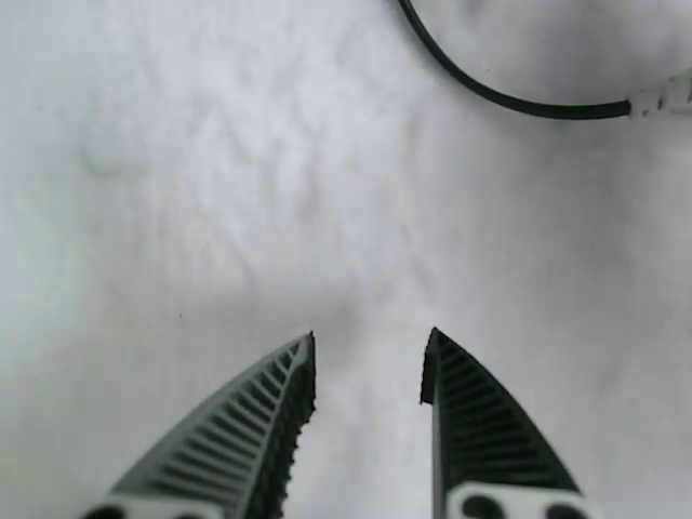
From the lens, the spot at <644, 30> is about 13 cm away.
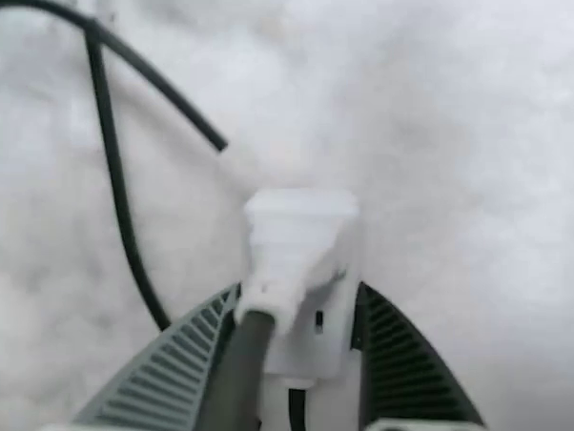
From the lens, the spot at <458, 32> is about 10 cm away.
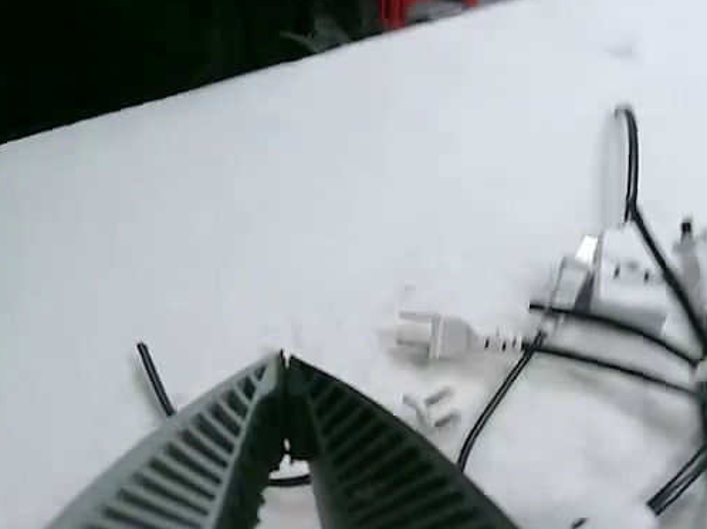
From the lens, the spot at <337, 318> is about 27 cm away.
